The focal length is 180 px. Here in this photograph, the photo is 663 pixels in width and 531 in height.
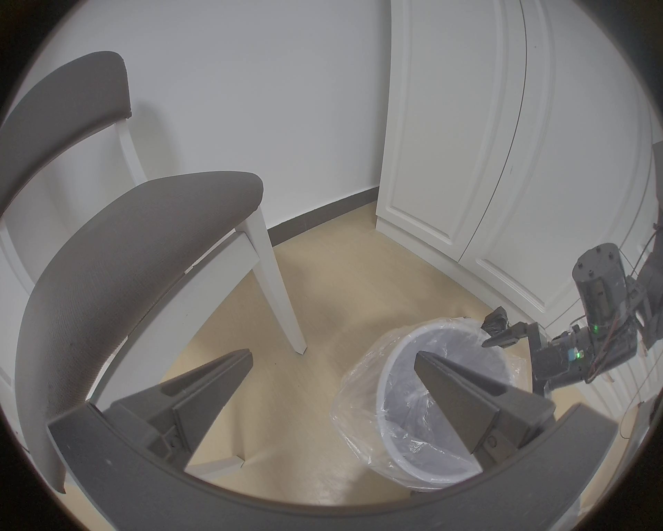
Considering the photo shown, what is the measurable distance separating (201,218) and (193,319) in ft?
0.292

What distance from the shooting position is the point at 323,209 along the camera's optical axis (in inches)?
32.72

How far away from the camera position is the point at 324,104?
517mm

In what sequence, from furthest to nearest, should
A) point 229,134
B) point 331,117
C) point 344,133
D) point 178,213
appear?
point 344,133
point 331,117
point 229,134
point 178,213

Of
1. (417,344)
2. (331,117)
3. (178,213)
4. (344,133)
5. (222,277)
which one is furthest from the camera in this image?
(344,133)

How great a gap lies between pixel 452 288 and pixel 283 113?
2.813 ft

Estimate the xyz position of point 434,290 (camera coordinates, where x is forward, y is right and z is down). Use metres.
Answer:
(0.589, 0.372, 0.087)

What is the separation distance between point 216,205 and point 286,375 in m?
0.439

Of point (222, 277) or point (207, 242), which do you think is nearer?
point (207, 242)

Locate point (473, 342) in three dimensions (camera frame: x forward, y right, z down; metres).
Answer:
(0.232, 0.235, 0.126)

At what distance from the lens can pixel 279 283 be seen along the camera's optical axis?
0.820ft

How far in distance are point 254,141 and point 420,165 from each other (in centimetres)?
54.0

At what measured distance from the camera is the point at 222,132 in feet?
1.284

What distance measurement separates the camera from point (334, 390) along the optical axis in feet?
1.256

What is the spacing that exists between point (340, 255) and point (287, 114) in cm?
55.2

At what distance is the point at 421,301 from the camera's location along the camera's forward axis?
0.557 meters

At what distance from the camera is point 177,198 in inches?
4.90

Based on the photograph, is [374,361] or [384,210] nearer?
[374,361]

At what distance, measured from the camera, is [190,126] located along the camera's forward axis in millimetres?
324

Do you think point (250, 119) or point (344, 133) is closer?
point (250, 119)

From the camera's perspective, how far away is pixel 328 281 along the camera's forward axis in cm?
62.6

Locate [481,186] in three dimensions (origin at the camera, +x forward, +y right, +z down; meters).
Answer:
(0.380, 0.419, -0.222)

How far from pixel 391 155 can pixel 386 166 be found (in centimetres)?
5.0
